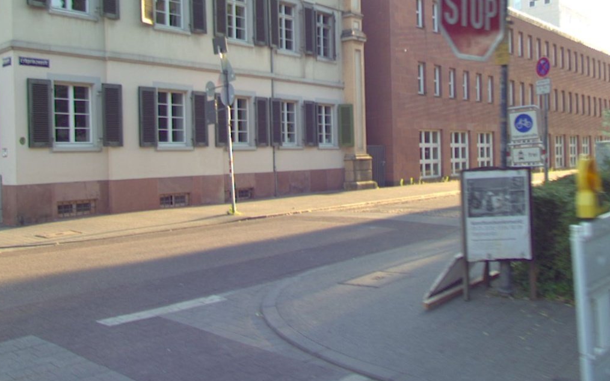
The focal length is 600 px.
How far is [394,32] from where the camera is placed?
25734 millimetres

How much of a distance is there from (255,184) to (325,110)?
5.29 meters

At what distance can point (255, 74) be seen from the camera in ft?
64.3

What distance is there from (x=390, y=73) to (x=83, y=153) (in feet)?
47.7

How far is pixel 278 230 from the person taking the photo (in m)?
11.8

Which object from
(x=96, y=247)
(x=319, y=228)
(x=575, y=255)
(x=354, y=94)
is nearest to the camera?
(x=575, y=255)

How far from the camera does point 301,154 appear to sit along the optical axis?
21829 millimetres

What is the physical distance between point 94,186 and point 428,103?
56.2 ft

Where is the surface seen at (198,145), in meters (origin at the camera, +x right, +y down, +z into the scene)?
(-3.18, -1.31, 17.76)

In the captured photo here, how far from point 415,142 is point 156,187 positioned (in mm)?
13963

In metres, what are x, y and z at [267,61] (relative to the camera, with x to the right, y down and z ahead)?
(-1.29, -4.27, 20.15)

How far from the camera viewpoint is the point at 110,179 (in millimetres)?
15663

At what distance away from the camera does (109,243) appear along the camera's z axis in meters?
10.9

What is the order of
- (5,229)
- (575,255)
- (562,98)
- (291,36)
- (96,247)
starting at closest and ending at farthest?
1. (575,255)
2. (96,247)
3. (5,229)
4. (291,36)
5. (562,98)

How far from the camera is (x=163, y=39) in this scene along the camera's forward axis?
16.7 metres

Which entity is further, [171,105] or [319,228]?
[171,105]

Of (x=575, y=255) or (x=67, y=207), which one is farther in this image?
(x=67, y=207)

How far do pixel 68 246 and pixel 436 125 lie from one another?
20887mm

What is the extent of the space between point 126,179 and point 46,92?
300 centimetres

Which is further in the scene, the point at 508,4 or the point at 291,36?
the point at 291,36

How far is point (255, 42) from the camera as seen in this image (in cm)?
1971

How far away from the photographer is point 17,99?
1383 cm

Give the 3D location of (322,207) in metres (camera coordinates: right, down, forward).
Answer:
(0.52, 0.46, 17.73)
